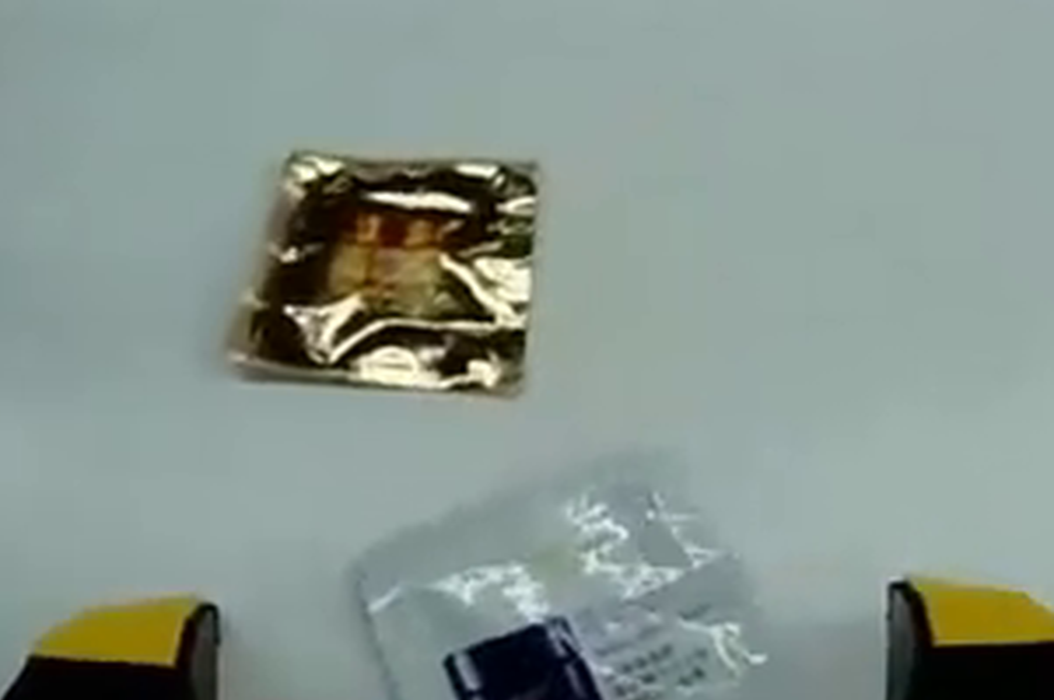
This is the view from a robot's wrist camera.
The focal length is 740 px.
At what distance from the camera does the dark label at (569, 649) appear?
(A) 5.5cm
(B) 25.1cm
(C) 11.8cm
(C)
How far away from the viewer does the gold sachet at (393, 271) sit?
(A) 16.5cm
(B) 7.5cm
(A)
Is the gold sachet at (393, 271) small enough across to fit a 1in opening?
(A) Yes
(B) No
(B)
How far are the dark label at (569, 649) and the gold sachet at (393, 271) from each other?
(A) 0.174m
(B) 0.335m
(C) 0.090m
(C)
